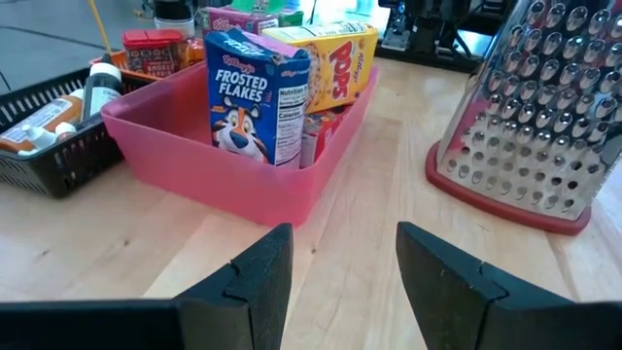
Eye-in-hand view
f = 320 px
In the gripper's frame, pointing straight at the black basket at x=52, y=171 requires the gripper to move down.
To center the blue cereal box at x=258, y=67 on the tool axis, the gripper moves 50 millimetres left and 53 millimetres up.
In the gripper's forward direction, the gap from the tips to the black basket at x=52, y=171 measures 131 millimetres.
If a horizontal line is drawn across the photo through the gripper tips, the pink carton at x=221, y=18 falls above it.
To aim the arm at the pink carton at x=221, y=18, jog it 104 millimetres left and 99 millimetres up.
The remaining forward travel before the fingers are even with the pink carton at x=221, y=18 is 254 millimetres.
